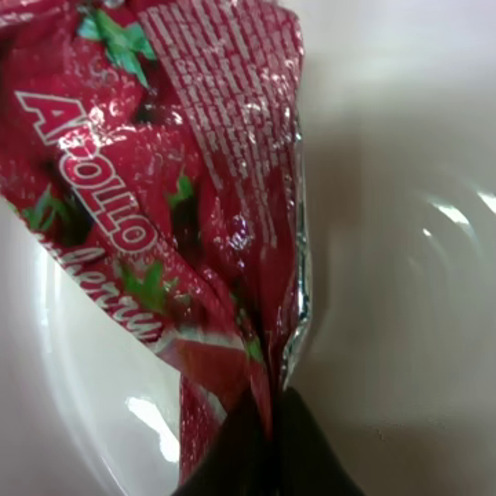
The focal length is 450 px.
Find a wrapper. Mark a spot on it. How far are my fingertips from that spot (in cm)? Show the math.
Where the fingertips would meet: at (267, 410), depth ≈ 9.5 cm
Wrapper: at (115, 102), depth ≈ 7.6 cm
Forward = object depth - fingertip depth = 7.6 - 9.5 = -1.9 cm
Right of the fingertips ≈ -2.6 cm
Down from the fingertips ≈ -5.9 cm
Total distance = √(forward² + right² + down²) = √((-1.9)² + (-2.6)² + (-5.9)²) = 6.7 cm
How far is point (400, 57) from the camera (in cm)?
9.0
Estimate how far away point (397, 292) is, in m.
0.096
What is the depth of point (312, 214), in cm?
9.9
